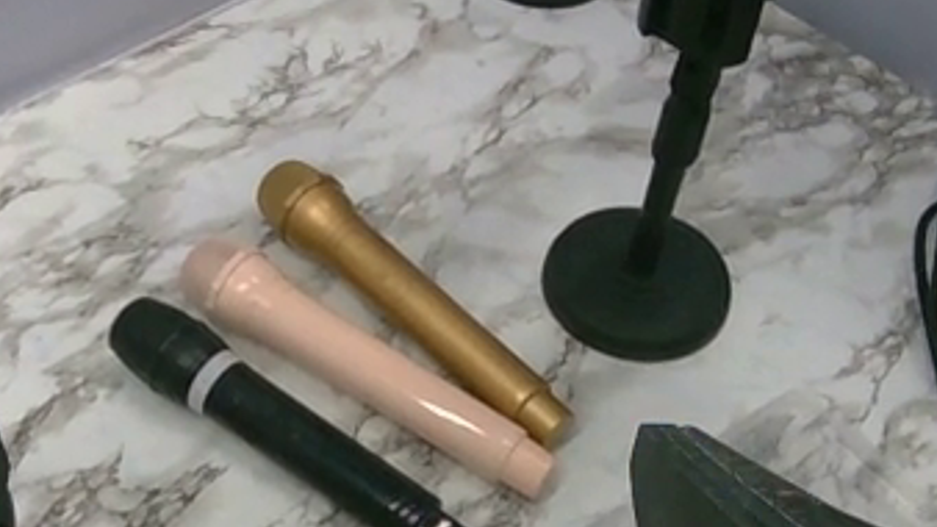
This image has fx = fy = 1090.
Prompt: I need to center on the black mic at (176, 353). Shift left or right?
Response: Left

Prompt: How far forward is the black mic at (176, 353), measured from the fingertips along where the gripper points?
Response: 27.1 centimeters

